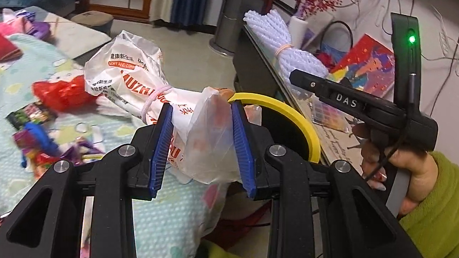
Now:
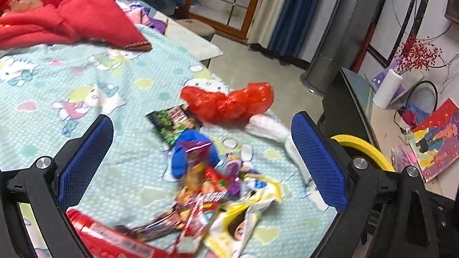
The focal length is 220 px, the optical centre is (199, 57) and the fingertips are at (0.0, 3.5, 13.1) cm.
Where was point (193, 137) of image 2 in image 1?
[26, 127]
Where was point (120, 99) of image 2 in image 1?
out of view
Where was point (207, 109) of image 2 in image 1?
[52, 99]
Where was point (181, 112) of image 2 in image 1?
[36, 107]
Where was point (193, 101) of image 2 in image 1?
[42, 95]
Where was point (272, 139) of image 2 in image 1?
[122, 116]
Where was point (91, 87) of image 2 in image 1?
out of view
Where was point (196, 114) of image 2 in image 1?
[48, 106]
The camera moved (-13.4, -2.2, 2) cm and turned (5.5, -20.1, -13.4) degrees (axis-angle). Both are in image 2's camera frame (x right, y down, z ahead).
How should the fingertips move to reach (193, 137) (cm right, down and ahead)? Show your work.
Same point in image 1: (26, 127)
Lens distortion: too large to triangulate
Depth by eye ~ 22.3 cm
Right of the camera ~ -0.6 cm
Down from the camera ~ 8.4 cm
From the fingertips = (right, down, depth) - fingertips = (-0.6, 8.4, 22.3) - (0.0, 3.5, 13.1) = (-0.6, 4.9, 9.2) cm
Would closing now pinch that exact spot? no
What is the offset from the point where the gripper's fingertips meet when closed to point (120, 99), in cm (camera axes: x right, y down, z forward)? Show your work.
Same point in image 1: out of view, so can't triangulate
Depth by eye ~ 31.6 cm
Right of the camera ~ -12.1 cm
Down from the camera ~ 6.3 cm
From the fingertips = (right, down, depth) - fingertips = (-12.1, 6.3, 31.6) - (0.0, 3.5, 13.1) = (-12.1, 2.8, 18.5) cm
Would closing now pinch that exact spot? no
